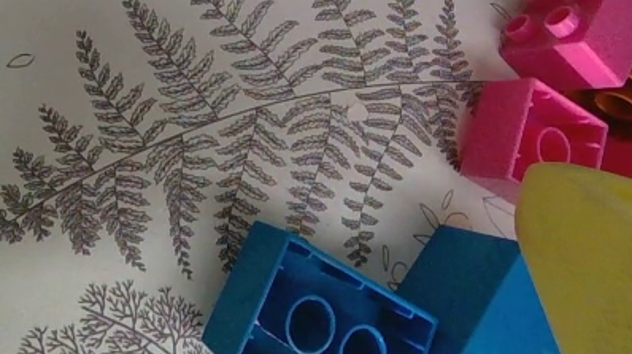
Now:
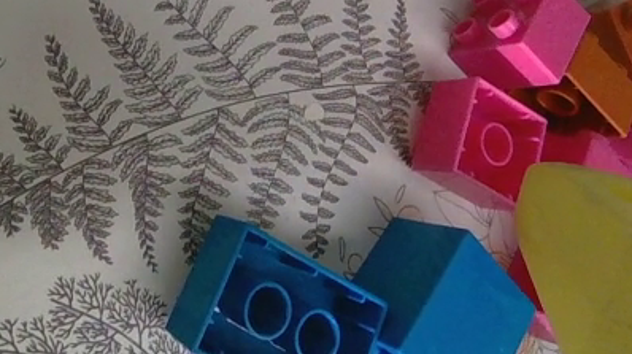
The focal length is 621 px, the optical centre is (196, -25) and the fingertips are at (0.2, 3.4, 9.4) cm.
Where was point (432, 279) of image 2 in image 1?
[485, 294]
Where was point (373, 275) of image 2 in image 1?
[420, 286]
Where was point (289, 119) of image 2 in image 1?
[331, 120]
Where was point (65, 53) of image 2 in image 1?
[97, 49]
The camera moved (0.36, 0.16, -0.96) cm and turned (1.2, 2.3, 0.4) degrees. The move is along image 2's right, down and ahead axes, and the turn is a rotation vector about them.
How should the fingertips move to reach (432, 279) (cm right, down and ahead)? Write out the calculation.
Same point in image 1: (485, 294)
Lens distortion: small
Without the rotation = (485, 294) rotated by (-1.2, -2.3, -0.4) degrees = (460, 303)
Shift in x = 460 - 432 = 28 px
Pixels from centre = 460 - 196 = 264 px
Depth = (focal length · move right - pixels from centre · move ahead) / shift = (621 · 0.36 - 264 · (-0.96)) / 28 = (223.56 - (-253.44)) / 28 = 477 / 28 = 17.0 cm
Right of the camera ≈ 6.6 cm
Down from the camera ≈ 8.4 cm
Offset = (right, down, depth) - fingertips = (6.6, 8.4, 17.0) - (0.2, 3.4, 9.4) = (6.4, 5.0, 7.6) cm
Would closing now pinch that exact spot? no
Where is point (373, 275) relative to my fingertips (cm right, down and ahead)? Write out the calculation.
Same point in image 1: (420, 286)
Lens distortion: small
Without the rotation = (420, 286) rotated by (-1.2, -2.3, -0.4) degrees = (397, 297)
Shift in x = 397 - 373 = 24 px
Pixels from centre = 397 - 196 = 201 px
Depth = (focal length · move right - pixels from centre · move ahead) / shift = (621 · 0.36 - 201 · (-0.96)) / 24 = (223.56 - (-192.96)) / 24 = 416.52 / 24 = 17.4 cm
Right of the camera = (x - centre x) · depth / focal length = (373 - 196) · 17.4 / 621 = 5.0 cm
Down from the camera = (y - centre y) · depth / focal length = (275 - (-25)) · 17.4 / 621 = 8.4 cm
Offset = (right, down, depth) - fingertips = (5.0, 8.4, 17.4) - (0.2, 3.4, 9.4) = (4.8, 5.0, 8.0) cm
Would closing now pinch that exact spot? no
